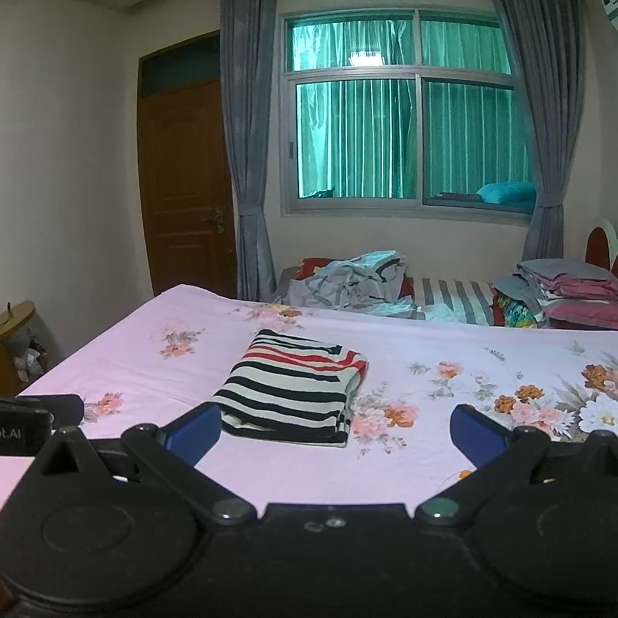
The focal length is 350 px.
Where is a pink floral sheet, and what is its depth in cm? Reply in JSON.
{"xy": [541, 370], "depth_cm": 66.1}
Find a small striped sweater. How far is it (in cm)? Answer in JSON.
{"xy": [291, 389], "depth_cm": 59.9}
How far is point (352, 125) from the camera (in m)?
1.992
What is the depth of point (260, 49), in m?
1.625
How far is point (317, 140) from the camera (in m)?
2.069
